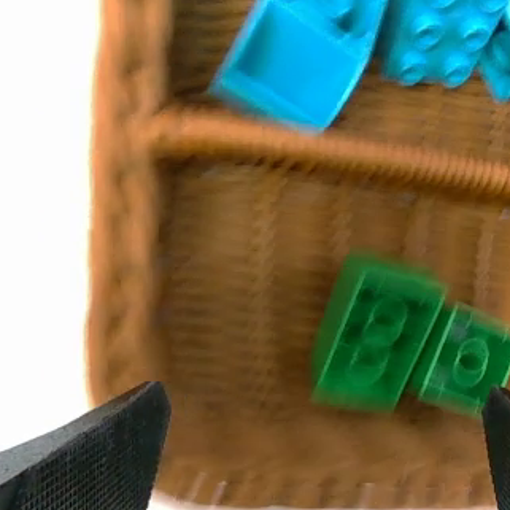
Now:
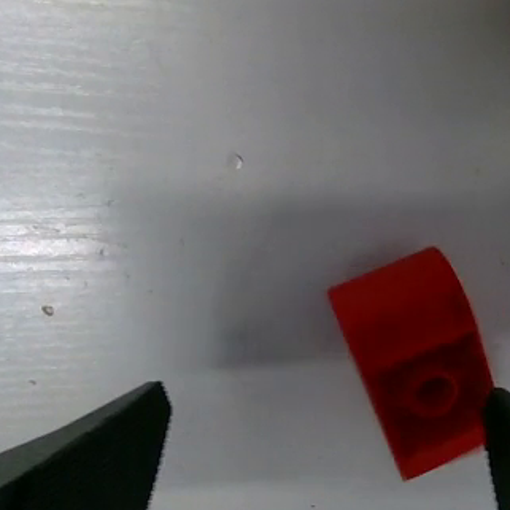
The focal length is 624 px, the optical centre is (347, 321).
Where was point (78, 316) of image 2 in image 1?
out of view
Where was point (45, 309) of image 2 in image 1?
out of view
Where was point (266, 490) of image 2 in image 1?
out of view
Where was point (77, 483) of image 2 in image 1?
on the gripper
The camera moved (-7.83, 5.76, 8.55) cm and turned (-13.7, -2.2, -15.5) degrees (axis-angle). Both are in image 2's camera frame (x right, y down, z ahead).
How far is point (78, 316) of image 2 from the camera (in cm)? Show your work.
Same point in image 1: out of view, so can't triangulate
Estimated depth ≈ 16.2 cm
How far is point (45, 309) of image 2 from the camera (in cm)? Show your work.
Same point in image 1: out of view, so can't triangulate
Estimated depth ≈ 16.0 cm
